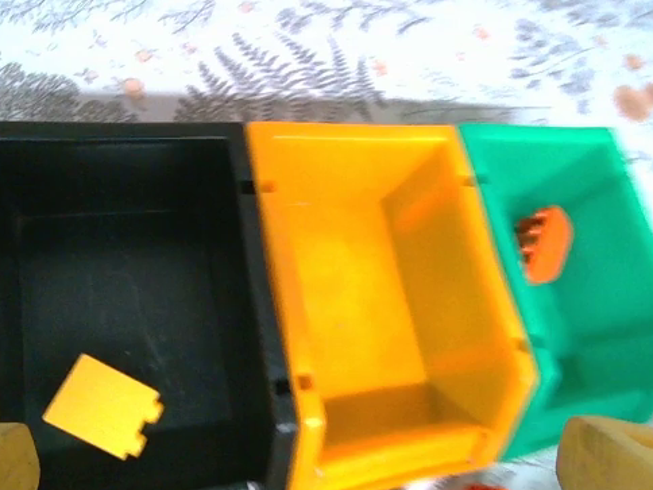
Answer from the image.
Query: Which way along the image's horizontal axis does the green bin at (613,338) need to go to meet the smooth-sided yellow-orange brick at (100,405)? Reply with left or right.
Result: Left
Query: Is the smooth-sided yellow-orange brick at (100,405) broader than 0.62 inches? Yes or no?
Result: Yes
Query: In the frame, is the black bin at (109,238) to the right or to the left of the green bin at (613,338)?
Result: Left
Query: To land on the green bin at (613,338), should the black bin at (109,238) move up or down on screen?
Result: Down
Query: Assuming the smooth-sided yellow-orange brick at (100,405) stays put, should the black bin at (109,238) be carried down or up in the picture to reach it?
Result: Down
